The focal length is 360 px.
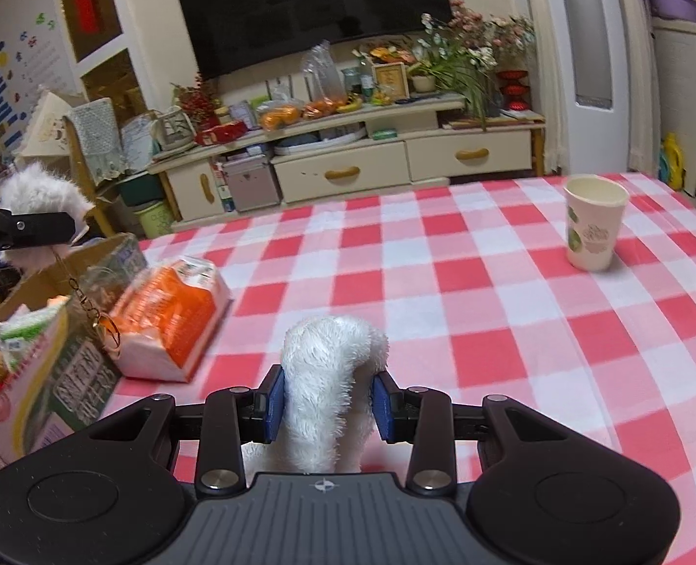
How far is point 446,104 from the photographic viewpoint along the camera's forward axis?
1218mm

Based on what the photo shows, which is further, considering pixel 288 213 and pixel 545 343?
pixel 288 213

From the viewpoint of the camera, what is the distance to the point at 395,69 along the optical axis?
4.115 ft

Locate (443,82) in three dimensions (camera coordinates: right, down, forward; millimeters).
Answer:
(384, -784, 1278)

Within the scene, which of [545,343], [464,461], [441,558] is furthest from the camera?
[545,343]

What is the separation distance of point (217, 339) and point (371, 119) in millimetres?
1168

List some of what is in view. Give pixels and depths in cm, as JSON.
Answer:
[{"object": "white furry plush toy", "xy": [324, 368], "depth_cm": 12.1}, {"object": "orange-and-white tissue pack", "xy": [172, 313], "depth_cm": 28.8}, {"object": "red-and-white checked tablecloth", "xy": [446, 280], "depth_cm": 35.9}, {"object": "paper cup", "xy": [592, 225], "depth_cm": 29.5}, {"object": "cardboard box", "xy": [80, 362], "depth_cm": 25.3}]

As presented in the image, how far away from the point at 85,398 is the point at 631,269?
0.544m

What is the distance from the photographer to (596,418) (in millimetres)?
200

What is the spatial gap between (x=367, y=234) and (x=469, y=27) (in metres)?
1.282

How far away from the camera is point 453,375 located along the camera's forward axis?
26.3cm

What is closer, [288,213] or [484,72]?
[288,213]

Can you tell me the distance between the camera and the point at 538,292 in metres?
0.317

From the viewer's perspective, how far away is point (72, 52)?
126.6 centimetres

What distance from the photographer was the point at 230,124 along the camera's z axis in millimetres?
1280

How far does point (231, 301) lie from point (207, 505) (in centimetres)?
36.2

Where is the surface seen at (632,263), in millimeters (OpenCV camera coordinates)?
(311, -23, 317)

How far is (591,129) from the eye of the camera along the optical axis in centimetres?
107.5
